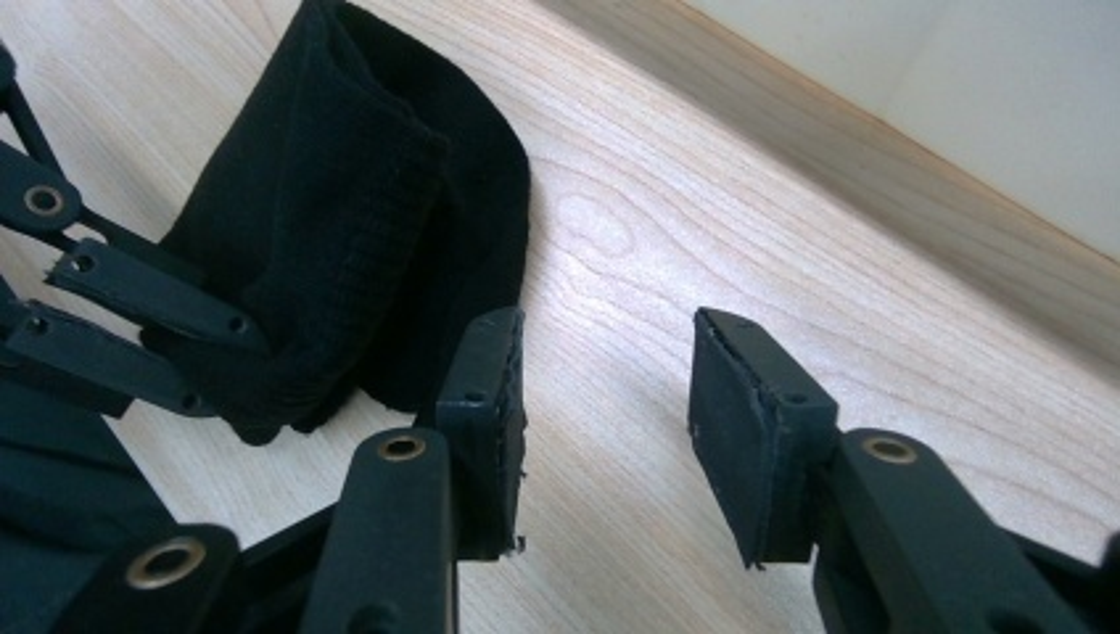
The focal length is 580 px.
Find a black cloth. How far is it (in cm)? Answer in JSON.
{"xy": [352, 228], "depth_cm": 11.1}
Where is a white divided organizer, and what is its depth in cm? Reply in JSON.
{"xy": [989, 75], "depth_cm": 11.0}
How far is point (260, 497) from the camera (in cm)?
14.6
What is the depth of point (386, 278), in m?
0.12
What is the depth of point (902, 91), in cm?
12.9
